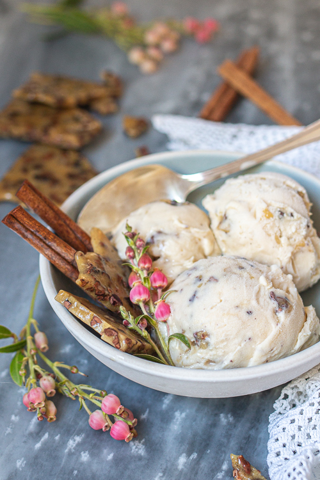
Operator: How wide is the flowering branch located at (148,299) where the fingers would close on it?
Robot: approx. 0.022m
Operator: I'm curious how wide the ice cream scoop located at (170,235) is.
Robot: approx. 0.046m
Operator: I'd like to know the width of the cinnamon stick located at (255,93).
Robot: approx. 0.011m
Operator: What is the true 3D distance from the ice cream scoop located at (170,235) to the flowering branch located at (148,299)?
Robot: approx. 0.039m
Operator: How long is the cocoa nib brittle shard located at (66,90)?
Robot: approx. 0.073m
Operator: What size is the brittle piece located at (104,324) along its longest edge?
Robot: approx. 0.043m
